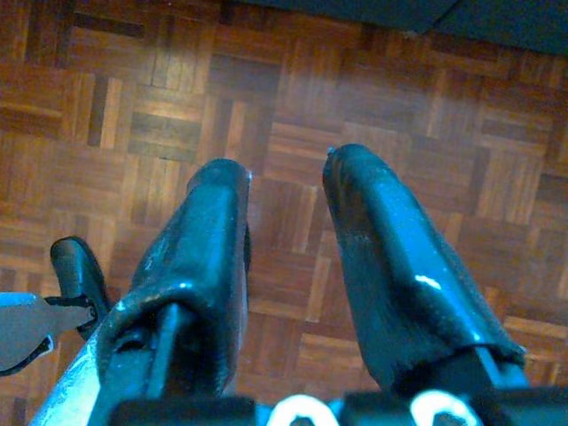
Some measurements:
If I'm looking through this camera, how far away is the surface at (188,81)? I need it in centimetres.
65.6 cm from the camera.
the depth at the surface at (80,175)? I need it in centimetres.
Somewhere near 66.4 cm.
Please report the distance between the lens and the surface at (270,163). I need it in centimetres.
67.7 cm.
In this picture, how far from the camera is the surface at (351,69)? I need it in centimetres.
About 66.7 cm from the camera.
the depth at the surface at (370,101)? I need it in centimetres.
That's 67.5 cm.
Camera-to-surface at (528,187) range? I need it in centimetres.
The depth is 71.1 cm.
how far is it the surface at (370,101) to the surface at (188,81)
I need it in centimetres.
Somewhere around 34.4 cm.
